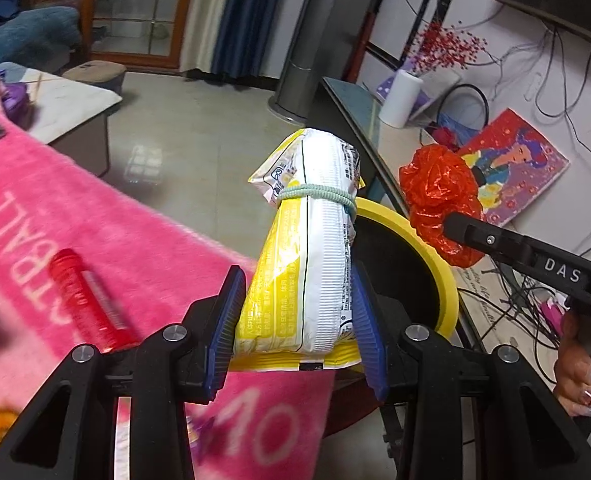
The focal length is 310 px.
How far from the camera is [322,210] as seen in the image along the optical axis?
4.26 inches

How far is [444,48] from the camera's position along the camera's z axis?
30.96 inches

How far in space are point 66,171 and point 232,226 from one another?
2.649ft

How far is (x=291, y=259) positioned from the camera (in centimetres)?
10.4

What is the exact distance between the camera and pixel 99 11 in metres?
1.488

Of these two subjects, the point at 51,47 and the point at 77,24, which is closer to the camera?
the point at 51,47

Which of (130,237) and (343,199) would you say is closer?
(343,199)

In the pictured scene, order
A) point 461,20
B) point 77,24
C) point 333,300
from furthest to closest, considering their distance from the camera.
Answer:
1. point 77,24
2. point 461,20
3. point 333,300

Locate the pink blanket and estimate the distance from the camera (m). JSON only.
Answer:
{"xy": [171, 243], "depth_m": 0.261}

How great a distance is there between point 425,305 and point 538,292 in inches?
16.28

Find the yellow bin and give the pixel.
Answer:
[415,243]

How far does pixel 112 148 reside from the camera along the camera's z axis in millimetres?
1150

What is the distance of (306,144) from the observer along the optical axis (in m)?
0.118

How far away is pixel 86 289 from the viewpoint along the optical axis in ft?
0.588

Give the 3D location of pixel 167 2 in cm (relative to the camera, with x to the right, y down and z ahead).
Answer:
(-90.7, -162.1, 157.4)

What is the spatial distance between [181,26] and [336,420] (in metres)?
2.294

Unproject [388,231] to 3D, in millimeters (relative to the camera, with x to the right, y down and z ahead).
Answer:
(146, -11, 478)

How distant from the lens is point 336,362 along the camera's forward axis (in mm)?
111

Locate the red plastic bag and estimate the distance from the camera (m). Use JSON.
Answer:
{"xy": [438, 192], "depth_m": 0.191}

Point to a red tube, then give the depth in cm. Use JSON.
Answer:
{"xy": [89, 299], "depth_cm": 17.5}

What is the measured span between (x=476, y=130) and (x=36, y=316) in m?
1.160

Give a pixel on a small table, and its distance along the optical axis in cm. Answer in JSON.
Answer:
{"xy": [74, 106], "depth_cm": 59.1}
